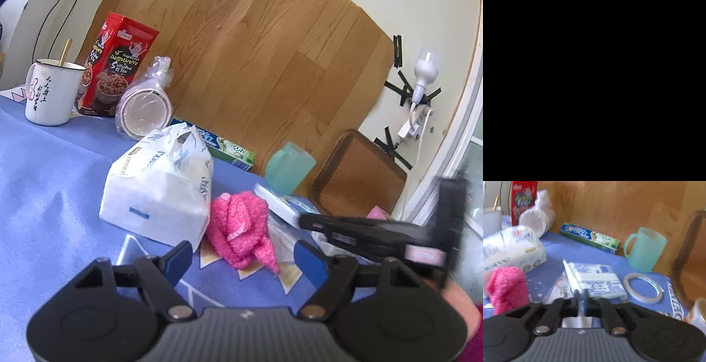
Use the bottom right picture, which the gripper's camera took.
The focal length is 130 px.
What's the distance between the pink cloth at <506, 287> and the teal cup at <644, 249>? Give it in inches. I get 11.0 in.
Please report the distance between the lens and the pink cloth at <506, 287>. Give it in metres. Somewhere near 0.128 m.
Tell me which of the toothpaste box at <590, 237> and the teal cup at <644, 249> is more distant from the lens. The farther one is the toothpaste box.
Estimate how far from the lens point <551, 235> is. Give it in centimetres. Estimated at 39.7 cm.
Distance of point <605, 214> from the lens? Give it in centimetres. The depth is 37.3 cm.
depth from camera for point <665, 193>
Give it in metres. Looks like 0.272 m.
